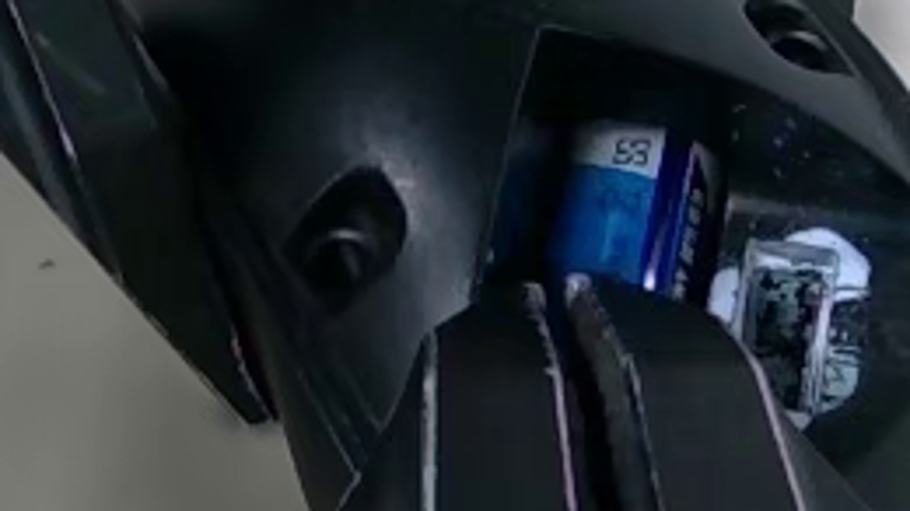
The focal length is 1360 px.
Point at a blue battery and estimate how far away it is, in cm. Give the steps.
Position in the image: (638, 211)
Edges: (566, 193), (711, 221)
Apparent span = sqrt((711 - 566)**2 + (221 - 193)**2) = 148 px
Actual span ~ 1.1 cm
Distance = focal length * actual span / apparent span = 1360 * 1.1 / 148 = 10.1 cm
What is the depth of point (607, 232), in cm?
10.3
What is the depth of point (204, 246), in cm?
11.0
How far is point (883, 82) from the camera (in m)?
0.113
